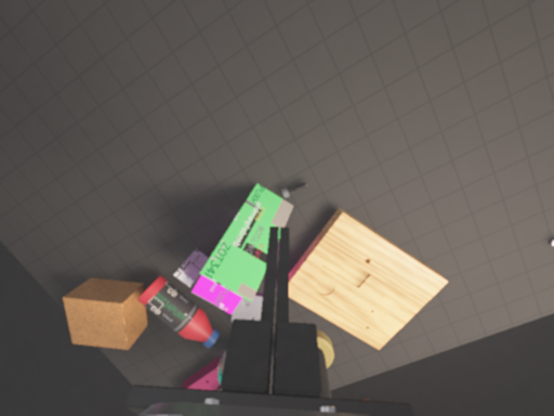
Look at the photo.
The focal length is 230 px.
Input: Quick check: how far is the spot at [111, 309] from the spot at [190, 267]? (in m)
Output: 0.155
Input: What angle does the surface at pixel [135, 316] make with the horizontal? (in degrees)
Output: 90
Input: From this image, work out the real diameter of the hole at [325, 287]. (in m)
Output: 0.029
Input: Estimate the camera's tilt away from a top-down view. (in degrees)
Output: 16
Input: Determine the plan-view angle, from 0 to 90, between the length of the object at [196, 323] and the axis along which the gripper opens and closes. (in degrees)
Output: 43
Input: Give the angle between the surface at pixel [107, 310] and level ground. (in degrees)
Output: 0
